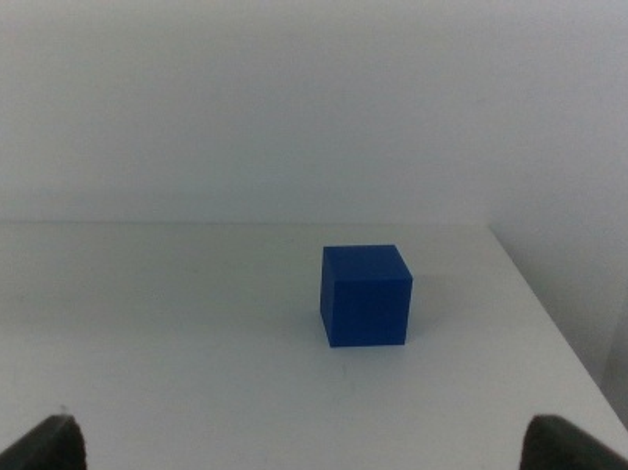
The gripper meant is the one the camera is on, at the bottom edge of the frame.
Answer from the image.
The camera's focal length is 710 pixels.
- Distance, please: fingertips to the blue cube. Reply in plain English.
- Something like 33.8 centimeters.
